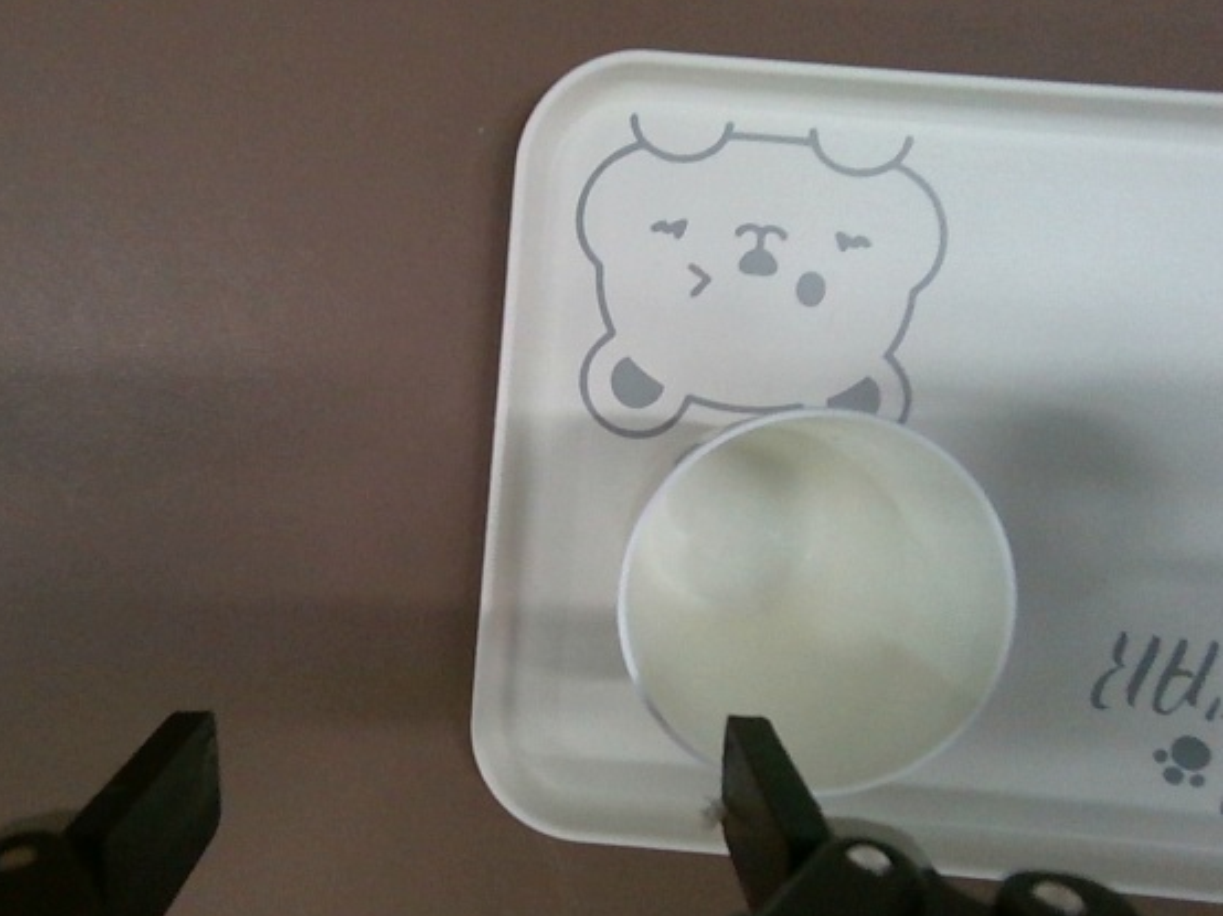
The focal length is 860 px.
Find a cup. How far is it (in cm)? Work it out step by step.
Position in the image: (817, 581)
Endpoints: (628, 543), (1008, 651)
Apparent size = sqrt((1008 - 628)^2 + (651 - 543)^2) = 395 px
Actual size ≈ 10.3 cm
Distance = focal length * actual size / apparent size = 860 * 10.3 / 395 = 22.4 cm
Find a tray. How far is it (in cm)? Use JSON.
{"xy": [994, 279], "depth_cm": 24.1}
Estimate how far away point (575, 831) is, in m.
0.246
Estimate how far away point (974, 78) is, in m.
0.230
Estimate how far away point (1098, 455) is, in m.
0.244
